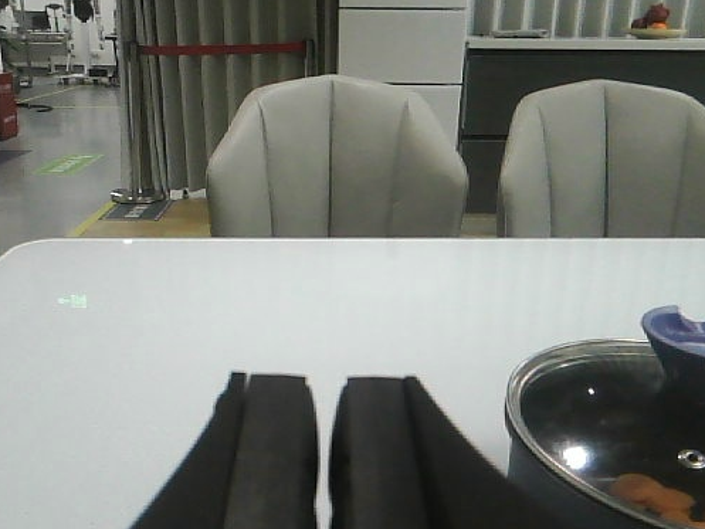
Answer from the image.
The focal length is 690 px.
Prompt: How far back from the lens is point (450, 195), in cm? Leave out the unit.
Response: 125.8

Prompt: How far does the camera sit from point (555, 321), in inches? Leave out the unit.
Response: 26.4

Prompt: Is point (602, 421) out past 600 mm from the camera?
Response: No

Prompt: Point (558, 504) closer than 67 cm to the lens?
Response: Yes

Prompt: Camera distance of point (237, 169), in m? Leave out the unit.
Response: 1.246

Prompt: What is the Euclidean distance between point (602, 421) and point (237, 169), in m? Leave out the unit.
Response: 0.986

